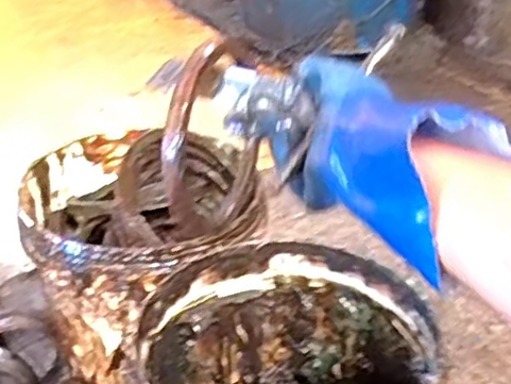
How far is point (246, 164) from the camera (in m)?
0.62
